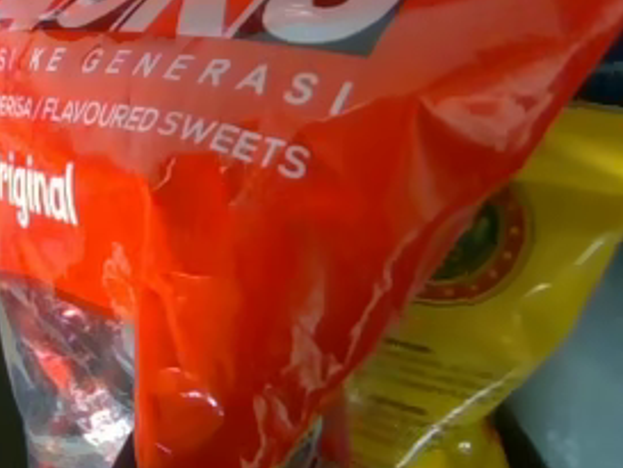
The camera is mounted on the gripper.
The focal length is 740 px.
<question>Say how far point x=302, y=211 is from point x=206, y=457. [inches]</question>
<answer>1.0</answer>
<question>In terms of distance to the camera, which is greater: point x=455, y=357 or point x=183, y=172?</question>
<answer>point x=455, y=357</answer>
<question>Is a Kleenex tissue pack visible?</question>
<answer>No.</answer>
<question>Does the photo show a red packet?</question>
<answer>Yes.</answer>
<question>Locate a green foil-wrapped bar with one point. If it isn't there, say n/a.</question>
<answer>n/a</answer>
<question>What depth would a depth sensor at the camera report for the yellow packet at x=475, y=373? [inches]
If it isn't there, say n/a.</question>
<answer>5.2</answer>
